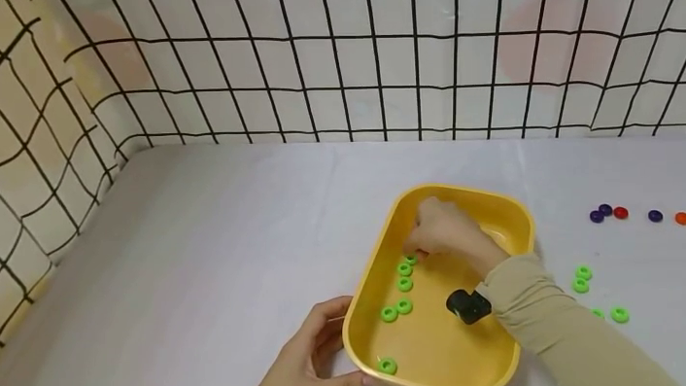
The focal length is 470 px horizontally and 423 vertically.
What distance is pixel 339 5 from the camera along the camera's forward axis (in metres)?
0.542

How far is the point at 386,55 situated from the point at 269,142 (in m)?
0.246

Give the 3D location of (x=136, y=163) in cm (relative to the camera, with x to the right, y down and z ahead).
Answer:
(-30.0, -5.1, 75.3)

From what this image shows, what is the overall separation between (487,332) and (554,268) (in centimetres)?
11.9

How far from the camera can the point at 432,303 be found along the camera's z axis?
523 mm

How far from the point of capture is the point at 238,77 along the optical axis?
651 mm

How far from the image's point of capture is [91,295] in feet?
1.953

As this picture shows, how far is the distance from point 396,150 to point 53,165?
413mm

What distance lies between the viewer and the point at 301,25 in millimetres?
571

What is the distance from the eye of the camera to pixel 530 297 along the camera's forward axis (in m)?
0.391

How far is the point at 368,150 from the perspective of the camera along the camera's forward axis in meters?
0.703

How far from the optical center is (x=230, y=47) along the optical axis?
613 millimetres

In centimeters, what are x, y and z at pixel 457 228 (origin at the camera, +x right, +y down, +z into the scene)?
(11.1, 4.0, 45.7)

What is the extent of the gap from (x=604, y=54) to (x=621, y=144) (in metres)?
0.173

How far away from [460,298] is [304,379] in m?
0.162

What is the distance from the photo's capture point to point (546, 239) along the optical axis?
559 mm

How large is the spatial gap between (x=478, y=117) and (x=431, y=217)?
0.245 m

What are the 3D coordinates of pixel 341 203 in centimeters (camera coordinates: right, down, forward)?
(-0.1, 1.5, 65.5)
